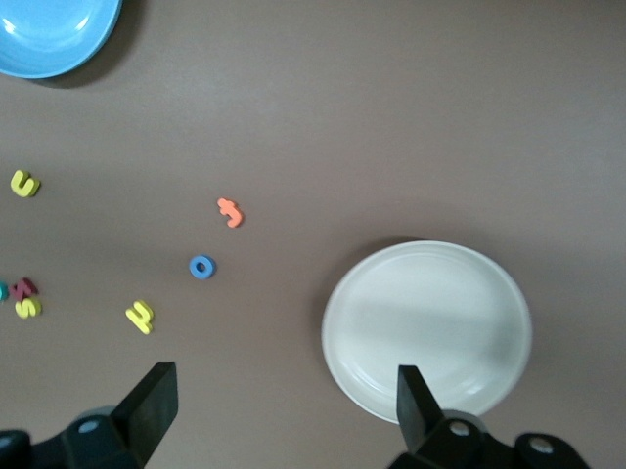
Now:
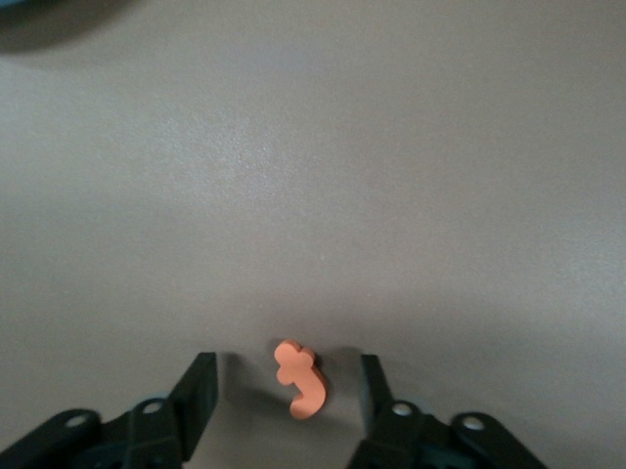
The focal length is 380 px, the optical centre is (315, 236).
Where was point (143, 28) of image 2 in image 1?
[131, 66]
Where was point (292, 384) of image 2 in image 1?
[228, 215]
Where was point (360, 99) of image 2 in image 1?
[234, 87]
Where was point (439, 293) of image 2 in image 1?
[280, 168]
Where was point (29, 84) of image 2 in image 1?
[86, 101]
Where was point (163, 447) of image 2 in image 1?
on the gripper
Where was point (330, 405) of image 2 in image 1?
[245, 221]
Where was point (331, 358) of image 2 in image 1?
[242, 202]
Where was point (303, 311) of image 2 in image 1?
[227, 184]
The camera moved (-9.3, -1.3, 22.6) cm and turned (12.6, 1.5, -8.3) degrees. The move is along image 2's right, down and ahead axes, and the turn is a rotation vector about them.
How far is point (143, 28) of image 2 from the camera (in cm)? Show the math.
In image 1: (131, 66)
Lens distortion: small
Without the rotation = (131, 66) rotated by (-12.6, -1.5, 8.3) degrees = (152, 134)
Parallax in y = 134 - 28 = 106 px
Pixels from centre = 134 - 236 = -102 px
Depth = (focal length * move down - pixels from centre * move ahead) / parallax = (380 * (-1.3) - (-102) * 22.6) / 106 = (-494 - (-2305.2)) / 106 = 1811.2 / 106 = 17.1 cm
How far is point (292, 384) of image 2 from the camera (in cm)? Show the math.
In image 1: (228, 215)
Lens distortion: small
Without the rotation = (228, 215) rotated by (-12.6, -1.5, 8.3) degrees = (215, 286)
Parallax in y = 286 - 384 = -98 px
Pixels from centre = 286 - 236 = 50 px
Depth = (focal length * move down - pixels from centre * move ahead) / parallax = (380 * (-1.3) - 50 * 22.6) / (-98) = (-494 - 1130) / (-98) = -1624 / (-98) = 16.6 cm
